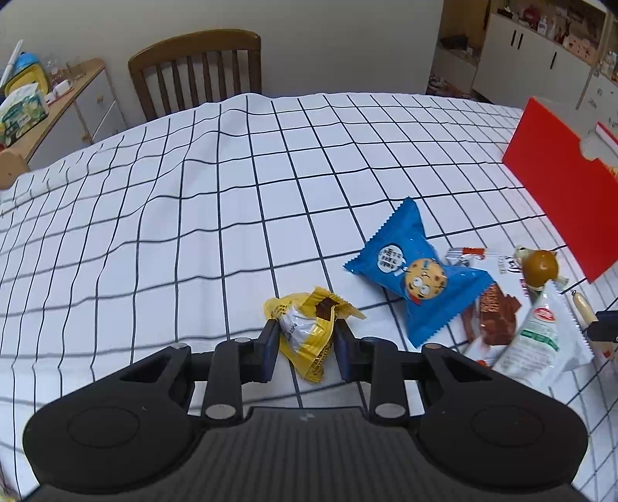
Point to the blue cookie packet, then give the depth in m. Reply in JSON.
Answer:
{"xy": [415, 274], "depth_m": 0.167}

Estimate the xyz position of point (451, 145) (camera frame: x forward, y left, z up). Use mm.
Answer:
(322, -189, 147)

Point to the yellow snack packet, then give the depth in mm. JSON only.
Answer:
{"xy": [309, 332], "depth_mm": 132}

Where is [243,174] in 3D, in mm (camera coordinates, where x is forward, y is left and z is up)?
(275, 62, 83)

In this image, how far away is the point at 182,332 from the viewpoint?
182 millimetres

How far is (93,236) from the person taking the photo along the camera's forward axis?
230 millimetres

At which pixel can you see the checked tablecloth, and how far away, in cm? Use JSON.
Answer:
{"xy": [216, 216], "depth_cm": 24.3}

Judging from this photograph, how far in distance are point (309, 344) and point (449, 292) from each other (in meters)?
0.094

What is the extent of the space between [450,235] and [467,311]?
82 millimetres

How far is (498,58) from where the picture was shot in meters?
1.489

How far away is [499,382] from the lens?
6.1cm

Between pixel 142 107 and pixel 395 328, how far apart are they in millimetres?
1050

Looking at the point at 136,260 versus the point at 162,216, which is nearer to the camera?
the point at 136,260

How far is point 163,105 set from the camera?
32.71 inches

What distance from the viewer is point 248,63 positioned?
0.746 metres

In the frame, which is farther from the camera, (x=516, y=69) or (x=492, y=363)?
(x=516, y=69)

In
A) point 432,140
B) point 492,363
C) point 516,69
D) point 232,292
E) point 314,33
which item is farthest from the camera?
point 516,69

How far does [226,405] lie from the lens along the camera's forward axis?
0.201ft

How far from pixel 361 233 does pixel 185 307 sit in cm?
14.9

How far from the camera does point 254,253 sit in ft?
0.731
